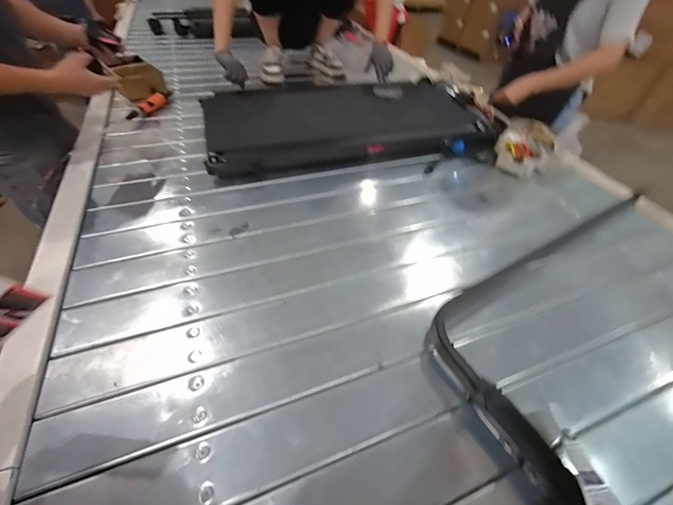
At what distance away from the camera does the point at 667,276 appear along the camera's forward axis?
76.6 cm

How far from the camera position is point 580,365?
573 millimetres

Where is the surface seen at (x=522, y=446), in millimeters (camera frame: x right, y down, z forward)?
(281, 293, 462)

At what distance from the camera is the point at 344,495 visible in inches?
16.26

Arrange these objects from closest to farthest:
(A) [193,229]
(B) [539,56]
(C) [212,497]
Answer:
(C) [212,497] → (A) [193,229] → (B) [539,56]

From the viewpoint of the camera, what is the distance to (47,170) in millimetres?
932

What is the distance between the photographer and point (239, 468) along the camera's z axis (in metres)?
0.43

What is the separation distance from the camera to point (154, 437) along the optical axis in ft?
1.47

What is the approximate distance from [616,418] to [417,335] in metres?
0.35

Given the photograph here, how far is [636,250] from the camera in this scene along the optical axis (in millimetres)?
829

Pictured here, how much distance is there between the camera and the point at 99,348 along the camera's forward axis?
1.766 ft

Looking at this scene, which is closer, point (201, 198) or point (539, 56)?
point (201, 198)

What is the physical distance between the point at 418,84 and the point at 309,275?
118.2cm

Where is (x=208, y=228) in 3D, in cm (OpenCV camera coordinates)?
(-31.8, -6.0, 75.7)

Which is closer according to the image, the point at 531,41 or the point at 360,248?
the point at 360,248

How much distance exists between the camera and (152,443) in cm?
44.4

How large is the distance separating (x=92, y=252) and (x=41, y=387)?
308 mm

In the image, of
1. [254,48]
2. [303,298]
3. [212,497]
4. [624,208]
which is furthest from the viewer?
[254,48]

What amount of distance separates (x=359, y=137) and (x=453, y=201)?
0.38 meters

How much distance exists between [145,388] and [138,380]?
0.02 metres

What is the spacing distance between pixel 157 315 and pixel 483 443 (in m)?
0.61

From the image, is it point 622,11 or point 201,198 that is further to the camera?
point 622,11

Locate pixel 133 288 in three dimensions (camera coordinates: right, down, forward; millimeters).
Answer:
(-416, 74, 627)
